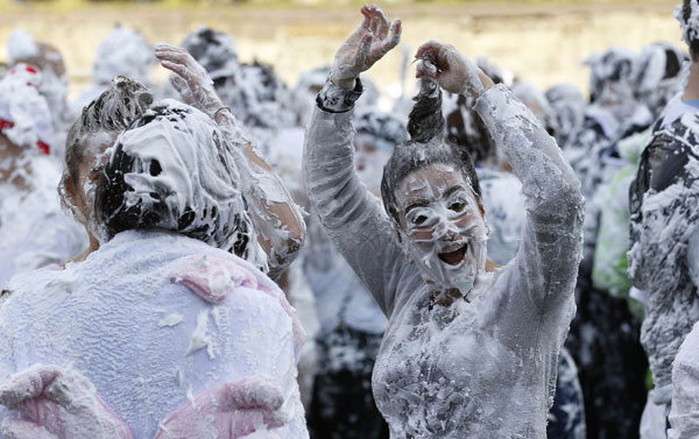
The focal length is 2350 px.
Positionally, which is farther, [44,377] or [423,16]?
[423,16]

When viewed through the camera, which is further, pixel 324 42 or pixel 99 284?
pixel 324 42

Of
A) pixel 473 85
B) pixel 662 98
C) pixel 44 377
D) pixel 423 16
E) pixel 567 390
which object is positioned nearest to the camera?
pixel 44 377

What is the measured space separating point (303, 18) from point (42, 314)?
24.4 meters

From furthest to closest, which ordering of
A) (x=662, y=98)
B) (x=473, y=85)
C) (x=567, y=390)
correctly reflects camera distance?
1. (x=662, y=98)
2. (x=567, y=390)
3. (x=473, y=85)

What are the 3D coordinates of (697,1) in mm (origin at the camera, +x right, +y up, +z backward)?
(1151, 721, -7766)

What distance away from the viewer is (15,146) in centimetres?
979

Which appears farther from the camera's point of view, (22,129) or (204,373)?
(22,129)

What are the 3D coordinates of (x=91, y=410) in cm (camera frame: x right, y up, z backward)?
(-48, -36, -437)

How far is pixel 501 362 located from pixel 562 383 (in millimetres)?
3050

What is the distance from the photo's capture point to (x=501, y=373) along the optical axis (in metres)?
6.04

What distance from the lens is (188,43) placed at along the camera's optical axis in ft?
41.5

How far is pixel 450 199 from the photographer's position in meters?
6.35

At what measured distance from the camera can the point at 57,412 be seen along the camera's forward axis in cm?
439

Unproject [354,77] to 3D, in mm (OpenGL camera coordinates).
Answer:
(14, 383, -6324)

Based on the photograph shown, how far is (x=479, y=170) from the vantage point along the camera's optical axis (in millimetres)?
9867

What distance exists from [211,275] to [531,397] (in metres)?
1.79

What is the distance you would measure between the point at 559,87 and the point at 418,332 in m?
13.2

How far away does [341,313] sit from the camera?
12.5m

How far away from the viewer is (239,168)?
649 cm

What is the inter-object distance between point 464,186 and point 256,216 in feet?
1.88

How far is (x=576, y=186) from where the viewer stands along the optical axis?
573 cm

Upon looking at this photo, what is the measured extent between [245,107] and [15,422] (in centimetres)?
836
